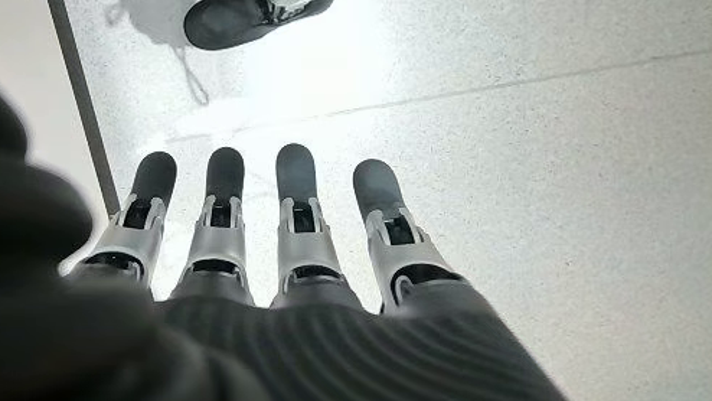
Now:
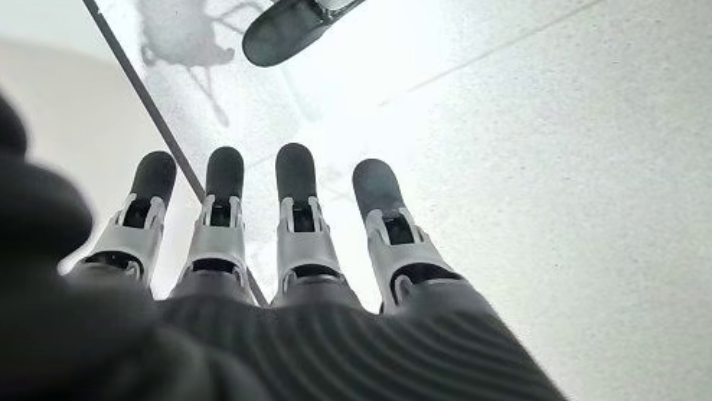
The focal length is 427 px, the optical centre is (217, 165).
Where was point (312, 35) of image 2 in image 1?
[255, 31]
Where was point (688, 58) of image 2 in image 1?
[572, 157]
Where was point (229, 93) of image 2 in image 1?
[160, 64]
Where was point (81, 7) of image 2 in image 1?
out of view
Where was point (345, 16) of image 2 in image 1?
[289, 24]
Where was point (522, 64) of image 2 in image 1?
[433, 120]
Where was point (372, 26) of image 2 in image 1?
[313, 43]
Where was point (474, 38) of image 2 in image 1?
[400, 83]
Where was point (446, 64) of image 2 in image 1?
[368, 100]
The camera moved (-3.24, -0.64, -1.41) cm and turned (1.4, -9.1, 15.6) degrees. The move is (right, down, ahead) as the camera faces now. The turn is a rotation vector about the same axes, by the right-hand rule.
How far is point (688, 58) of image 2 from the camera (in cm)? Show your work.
Match in image 1: (572, 157)
Lens distortion: too large to triangulate
Depth ≈ 49.1 cm
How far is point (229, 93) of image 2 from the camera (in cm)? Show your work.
Match in image 1: (160, 64)
Lens distortion: small
Corrected for the turn = (160, 64) rotated by (-1.4, 9.1, -15.6) degrees = (204, 86)
Parallax in x = 204 - 229 = -25 px
Pixels from centre = 204 - 217 = -13 px
Depth = (focal length × move right - pixels from centre × move ahead) / parallax = (427 × (-3.24) - (-13) × (-1.41)) / (-25) = (-1383.48 - 18.33) / (-25) = -1401.81 / (-25) = 56.1 cm
